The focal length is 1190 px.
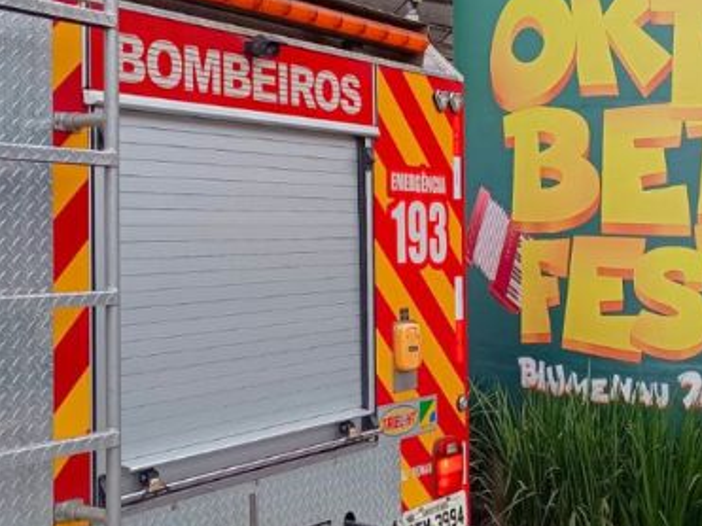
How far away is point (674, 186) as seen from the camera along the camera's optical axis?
6.28 m

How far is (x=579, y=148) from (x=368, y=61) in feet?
9.34

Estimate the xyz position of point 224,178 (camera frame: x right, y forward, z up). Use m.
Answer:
(-0.37, 3.46, 0.24)

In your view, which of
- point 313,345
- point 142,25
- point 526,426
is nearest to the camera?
point 142,25

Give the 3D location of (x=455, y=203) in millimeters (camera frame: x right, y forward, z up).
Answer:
(386, 4419, 221)

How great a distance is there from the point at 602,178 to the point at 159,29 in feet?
12.3

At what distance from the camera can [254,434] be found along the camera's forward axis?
3.57 metres

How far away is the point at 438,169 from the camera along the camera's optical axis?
434cm

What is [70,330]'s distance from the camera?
297 cm

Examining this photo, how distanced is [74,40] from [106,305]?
71cm

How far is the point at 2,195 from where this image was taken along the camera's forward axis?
9.11 ft

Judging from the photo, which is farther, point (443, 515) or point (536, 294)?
point (536, 294)

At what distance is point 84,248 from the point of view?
2.99 meters

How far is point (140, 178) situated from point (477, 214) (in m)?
4.23

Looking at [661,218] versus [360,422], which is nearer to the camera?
[360,422]

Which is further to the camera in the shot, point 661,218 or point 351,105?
point 661,218

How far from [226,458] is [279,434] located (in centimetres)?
23

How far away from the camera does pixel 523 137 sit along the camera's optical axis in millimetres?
6851

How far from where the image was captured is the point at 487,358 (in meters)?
7.04

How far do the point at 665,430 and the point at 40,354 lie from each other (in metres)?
3.54

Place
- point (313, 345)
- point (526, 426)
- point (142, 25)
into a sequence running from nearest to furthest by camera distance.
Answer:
point (142, 25)
point (313, 345)
point (526, 426)

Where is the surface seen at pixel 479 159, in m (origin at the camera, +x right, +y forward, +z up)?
(0.77, 7.13, 0.62)

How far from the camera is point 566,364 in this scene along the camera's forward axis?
6.63m
